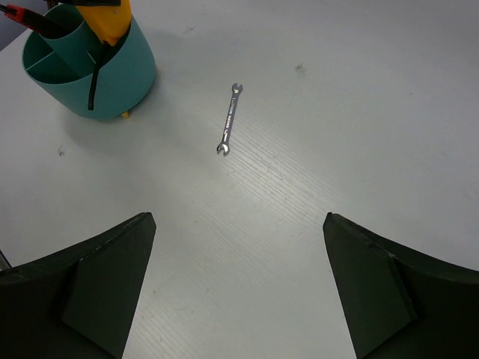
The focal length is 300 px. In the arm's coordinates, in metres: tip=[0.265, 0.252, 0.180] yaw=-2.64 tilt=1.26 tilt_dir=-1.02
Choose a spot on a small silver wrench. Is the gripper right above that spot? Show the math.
Small silver wrench: pixel (223, 146)
Spot straight below the gripper: (267, 264)
Gap right in the image: about -0.048 m
Gap up in the image: about 0.145 m
Image right, in the arm's axes = (cos(yaw), sin(yaw)) = (cos(-2.64), sin(-2.64)) = (-0.877, -0.481)
Image up, in the arm's axes = (-sin(yaw), cos(yaw)) = (0.481, -0.877)
Move = gap right * image right + gap up * image up = -0.048 * (-0.877, -0.481) + 0.145 * (0.481, -0.877) = (0.112, -0.104) m
Goal = tip + move = (0.265, 0.252) + (0.112, -0.104) = (0.377, 0.148) m
Distance to move = sqrt(0.112^2 + (-0.104)^2) = 0.153 m
Lined up (within 0.02 m)? 0.153 >= 0.02, so no
